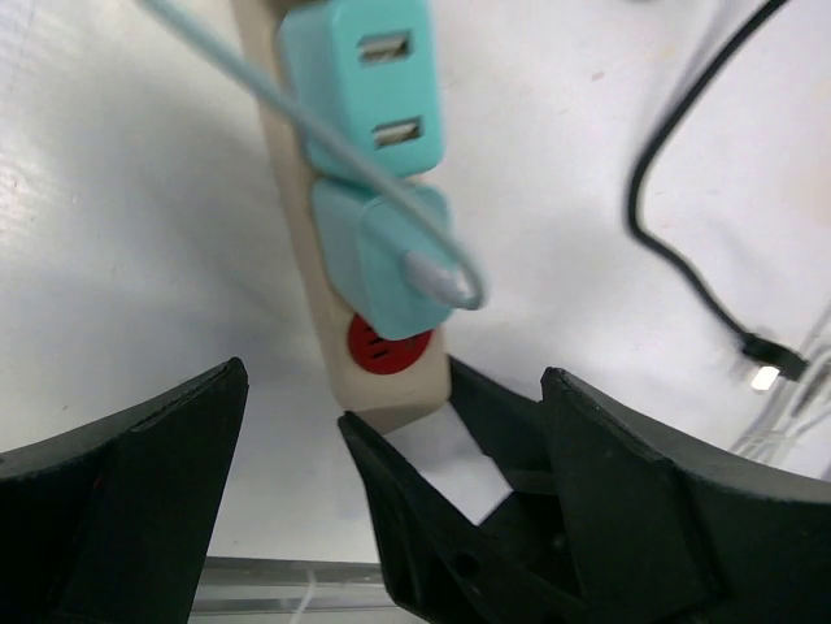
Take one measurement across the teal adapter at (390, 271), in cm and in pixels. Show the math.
Physical span ≈ 5.7 cm
Edges: (313, 190), (440, 323)
Span in the image = sqrt((440 - 313)^2 + (323 - 190)^2) = 184 px
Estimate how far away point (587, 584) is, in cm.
11.0
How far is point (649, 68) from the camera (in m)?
0.243
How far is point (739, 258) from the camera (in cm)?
34.0
